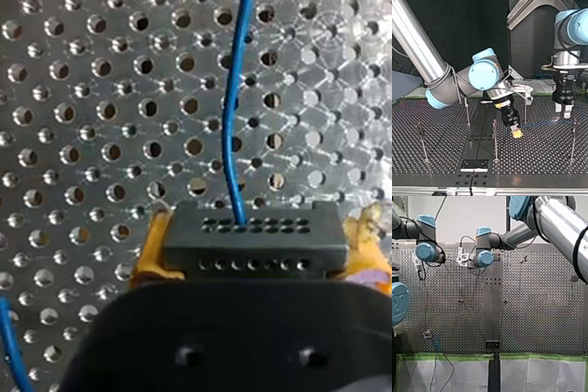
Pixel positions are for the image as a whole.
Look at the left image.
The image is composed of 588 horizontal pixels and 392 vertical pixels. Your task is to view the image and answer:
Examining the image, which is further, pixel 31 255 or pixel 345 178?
pixel 31 255

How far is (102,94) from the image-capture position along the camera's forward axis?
0.243m

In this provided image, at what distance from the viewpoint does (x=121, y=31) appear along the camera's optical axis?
0.238 metres

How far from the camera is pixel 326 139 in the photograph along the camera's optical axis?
23.5cm

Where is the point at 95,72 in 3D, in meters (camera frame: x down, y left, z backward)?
(-0.059, 0.047, -0.242)

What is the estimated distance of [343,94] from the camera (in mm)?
231

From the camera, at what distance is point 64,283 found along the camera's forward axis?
0.843ft

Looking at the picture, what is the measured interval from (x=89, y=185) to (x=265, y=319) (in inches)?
7.23

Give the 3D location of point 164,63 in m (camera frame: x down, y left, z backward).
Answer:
(-0.063, 0.015, -0.237)

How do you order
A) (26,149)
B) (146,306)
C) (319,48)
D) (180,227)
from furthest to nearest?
(26,149) → (319,48) → (180,227) → (146,306)

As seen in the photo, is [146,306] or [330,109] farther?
[330,109]

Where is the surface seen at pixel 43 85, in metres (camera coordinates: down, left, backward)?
(-0.053, 0.072, -0.245)

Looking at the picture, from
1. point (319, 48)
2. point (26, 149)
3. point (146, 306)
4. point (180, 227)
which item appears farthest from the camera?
point (26, 149)

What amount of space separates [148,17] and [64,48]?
42 mm

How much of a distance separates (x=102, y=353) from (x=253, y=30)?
190 millimetres

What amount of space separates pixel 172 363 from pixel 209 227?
0.050m

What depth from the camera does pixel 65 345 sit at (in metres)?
0.260

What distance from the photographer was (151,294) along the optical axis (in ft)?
0.283

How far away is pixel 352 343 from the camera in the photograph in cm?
7.2

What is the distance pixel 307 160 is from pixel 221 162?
4.3 centimetres

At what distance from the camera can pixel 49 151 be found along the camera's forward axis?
0.249m

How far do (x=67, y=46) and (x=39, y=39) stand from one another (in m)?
0.013

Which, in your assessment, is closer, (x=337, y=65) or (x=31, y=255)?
(x=337, y=65)
